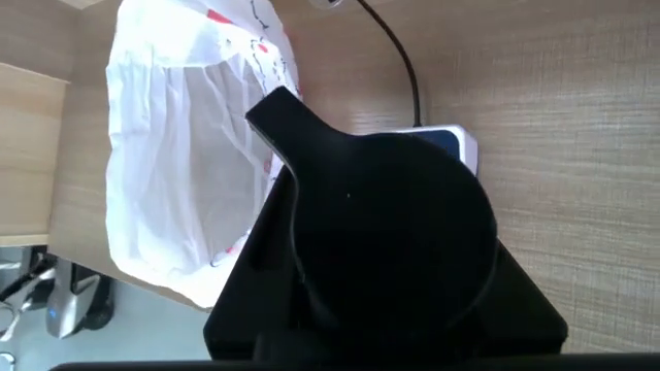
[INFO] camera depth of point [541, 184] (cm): 25.2
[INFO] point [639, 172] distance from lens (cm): 22.5
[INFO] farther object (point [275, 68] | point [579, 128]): point [275, 68]
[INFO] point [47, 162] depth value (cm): 63.4
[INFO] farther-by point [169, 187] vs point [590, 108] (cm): 17.1
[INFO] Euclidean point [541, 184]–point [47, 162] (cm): 79.5
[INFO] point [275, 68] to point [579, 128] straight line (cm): 24.8
